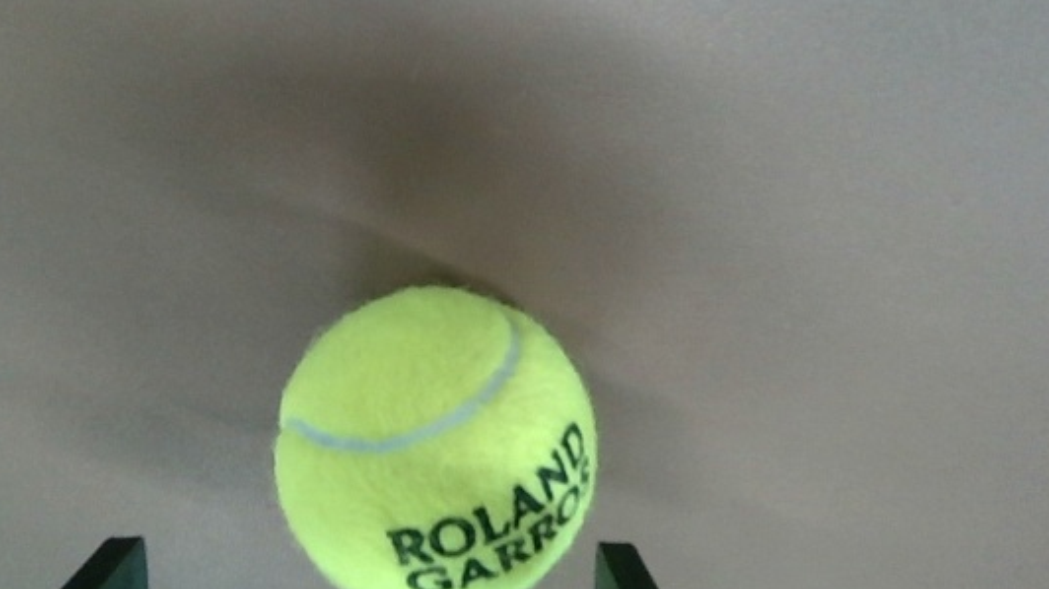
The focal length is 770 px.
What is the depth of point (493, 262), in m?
0.180
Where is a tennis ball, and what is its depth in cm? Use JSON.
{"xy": [434, 448], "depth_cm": 13.3}
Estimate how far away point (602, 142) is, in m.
0.165
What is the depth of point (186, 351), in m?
0.199
